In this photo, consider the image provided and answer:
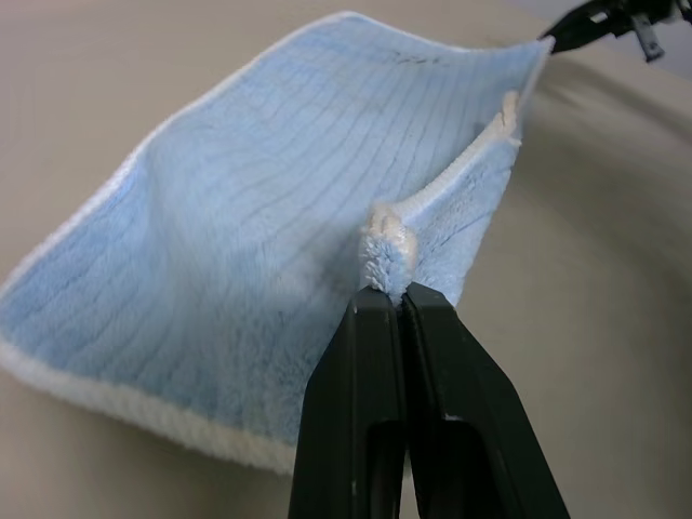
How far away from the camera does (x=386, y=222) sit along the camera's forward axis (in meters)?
0.097

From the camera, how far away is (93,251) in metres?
0.147

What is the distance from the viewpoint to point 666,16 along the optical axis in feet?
0.969

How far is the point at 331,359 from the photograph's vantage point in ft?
0.228

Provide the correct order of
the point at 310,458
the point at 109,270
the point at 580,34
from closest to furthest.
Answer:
1. the point at 310,458
2. the point at 109,270
3. the point at 580,34

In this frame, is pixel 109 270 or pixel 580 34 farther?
pixel 580 34

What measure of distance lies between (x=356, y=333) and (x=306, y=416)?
0.62 inches

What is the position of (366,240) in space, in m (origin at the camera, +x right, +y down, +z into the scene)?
(0.004, -0.005, 0.096)

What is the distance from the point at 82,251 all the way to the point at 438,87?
0.724ft

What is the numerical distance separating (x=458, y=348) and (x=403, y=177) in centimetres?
12.9

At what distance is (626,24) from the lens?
0.306m

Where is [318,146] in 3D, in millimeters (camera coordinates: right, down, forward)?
(-13, -54, 200)

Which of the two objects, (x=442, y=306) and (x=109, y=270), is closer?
(x=442, y=306)

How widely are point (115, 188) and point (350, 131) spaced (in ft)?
0.364

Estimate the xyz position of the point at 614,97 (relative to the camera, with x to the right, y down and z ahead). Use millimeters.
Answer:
(237, -144, 371)

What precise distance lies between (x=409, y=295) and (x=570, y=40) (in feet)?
1.127

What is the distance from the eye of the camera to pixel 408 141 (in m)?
0.214

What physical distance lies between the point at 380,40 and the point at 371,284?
0.884ft

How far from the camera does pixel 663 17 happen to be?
297mm

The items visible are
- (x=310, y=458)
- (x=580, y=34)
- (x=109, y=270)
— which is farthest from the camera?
(x=580, y=34)

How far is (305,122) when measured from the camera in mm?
215

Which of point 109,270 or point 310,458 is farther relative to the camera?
point 109,270

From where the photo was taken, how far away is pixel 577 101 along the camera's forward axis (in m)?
0.350
